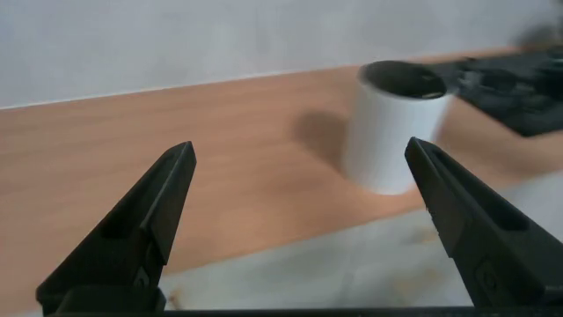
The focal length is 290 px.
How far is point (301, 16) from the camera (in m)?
0.832
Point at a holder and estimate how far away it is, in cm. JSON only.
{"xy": [392, 123], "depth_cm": 43.6}
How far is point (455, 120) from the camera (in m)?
0.735
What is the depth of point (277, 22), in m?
0.827
